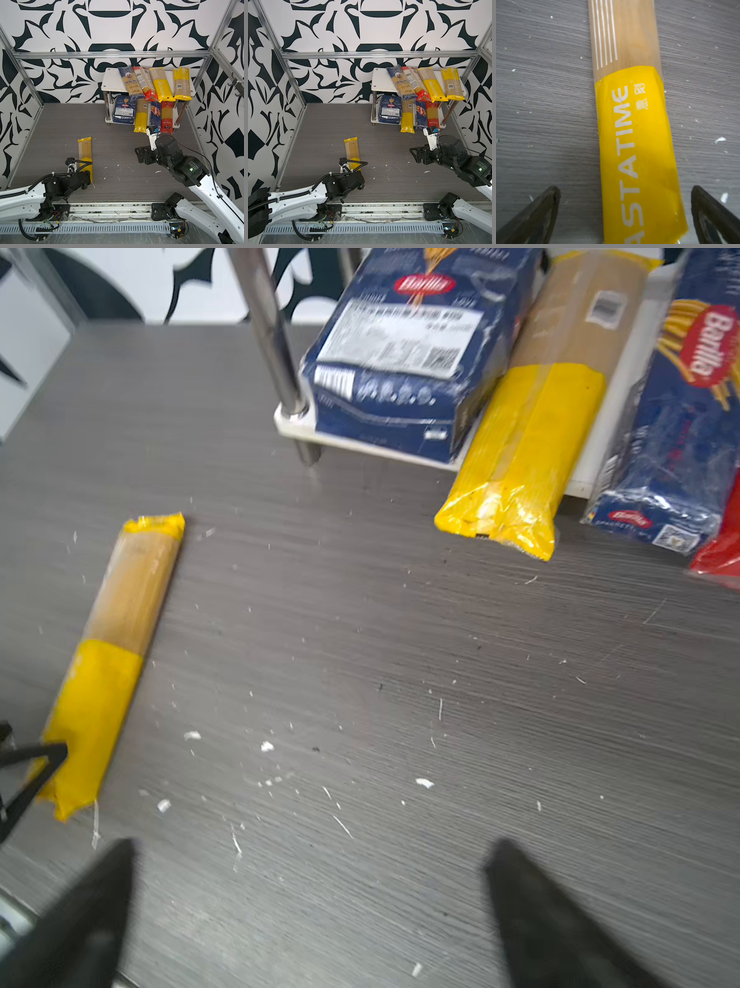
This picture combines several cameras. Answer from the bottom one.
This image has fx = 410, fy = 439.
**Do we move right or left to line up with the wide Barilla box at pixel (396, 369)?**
right

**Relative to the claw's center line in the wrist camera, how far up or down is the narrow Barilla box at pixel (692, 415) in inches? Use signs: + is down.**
-3.1

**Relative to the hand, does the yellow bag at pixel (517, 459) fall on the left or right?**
right

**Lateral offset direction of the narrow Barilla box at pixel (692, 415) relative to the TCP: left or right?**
right

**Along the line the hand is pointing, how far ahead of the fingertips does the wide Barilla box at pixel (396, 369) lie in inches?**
11.9

